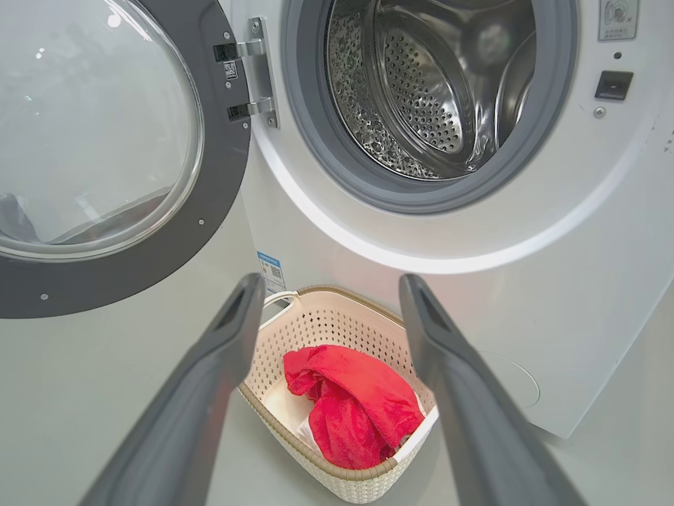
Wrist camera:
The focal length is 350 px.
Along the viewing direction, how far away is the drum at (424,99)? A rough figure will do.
70cm
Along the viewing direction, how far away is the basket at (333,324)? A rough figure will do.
58cm
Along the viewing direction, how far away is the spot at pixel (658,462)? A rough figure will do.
45cm
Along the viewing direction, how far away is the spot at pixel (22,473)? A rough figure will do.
46cm
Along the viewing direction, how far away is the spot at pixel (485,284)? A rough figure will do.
40cm
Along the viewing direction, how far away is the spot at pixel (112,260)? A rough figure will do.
39cm
